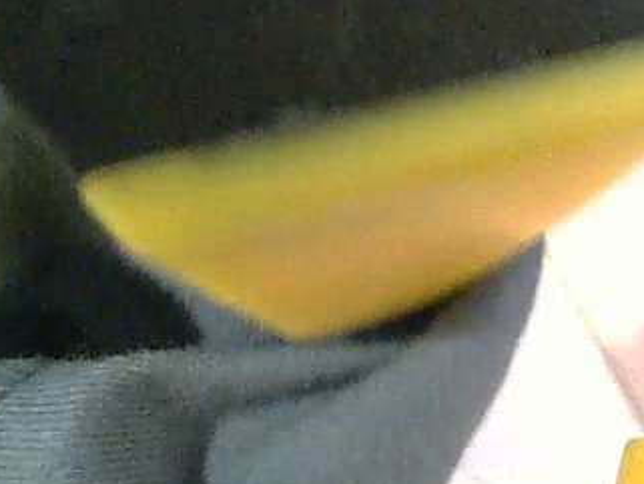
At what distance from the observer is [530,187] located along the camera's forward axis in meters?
0.044

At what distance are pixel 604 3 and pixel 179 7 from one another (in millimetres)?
20

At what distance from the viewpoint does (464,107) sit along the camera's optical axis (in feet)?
0.122

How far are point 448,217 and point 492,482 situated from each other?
16.58 inches

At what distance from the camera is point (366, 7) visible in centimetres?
3.4

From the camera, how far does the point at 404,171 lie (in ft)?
0.126

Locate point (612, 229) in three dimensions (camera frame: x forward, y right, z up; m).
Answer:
(0.577, 0.216, 0.009)

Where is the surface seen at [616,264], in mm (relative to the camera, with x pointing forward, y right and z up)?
(581, 220, -16)

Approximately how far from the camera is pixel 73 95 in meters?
0.034

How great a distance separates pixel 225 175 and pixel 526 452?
470mm

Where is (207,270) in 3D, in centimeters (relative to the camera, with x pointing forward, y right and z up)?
(4.3, -0.6, -0.1)

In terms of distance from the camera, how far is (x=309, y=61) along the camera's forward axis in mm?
35

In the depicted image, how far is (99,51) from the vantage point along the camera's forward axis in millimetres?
33

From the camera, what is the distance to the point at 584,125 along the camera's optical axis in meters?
0.039

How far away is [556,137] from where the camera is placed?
0.039m
